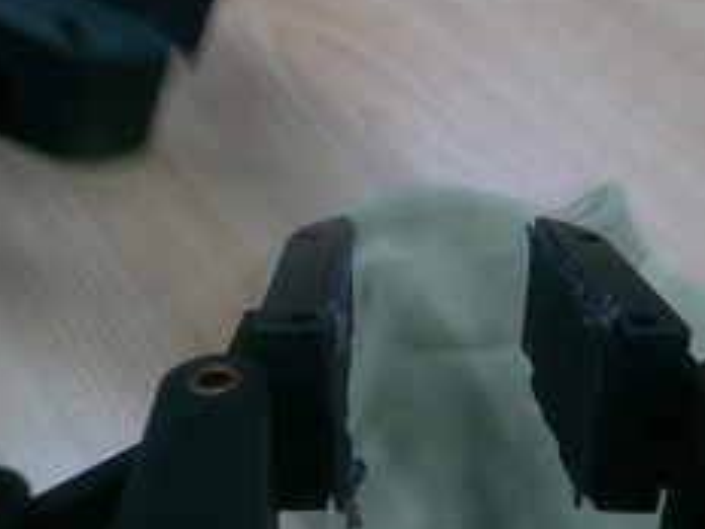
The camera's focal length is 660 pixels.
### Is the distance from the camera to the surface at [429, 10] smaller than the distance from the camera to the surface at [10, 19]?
no

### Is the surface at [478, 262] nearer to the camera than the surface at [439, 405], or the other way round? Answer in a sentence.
Of the surface at [439, 405] and the surface at [478, 262], the camera is closer to the surface at [439, 405].

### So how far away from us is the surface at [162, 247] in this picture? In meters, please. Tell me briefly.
The surface at [162, 247] is at a depth of 0.159 m.

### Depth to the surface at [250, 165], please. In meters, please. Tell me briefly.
The scene depth at the surface at [250, 165] is 0.168 m.

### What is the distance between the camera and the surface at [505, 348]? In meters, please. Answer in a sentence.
From where the picture was taken, the surface at [505, 348] is about 0.122 m away.

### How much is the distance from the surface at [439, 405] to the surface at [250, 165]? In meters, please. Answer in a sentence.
The distance of the surface at [439, 405] from the surface at [250, 165] is about 0.083 m.

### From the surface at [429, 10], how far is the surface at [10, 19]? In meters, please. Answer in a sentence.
In the real scene, the surface at [429, 10] and the surface at [10, 19] are separated by 0.129 m, point to point.

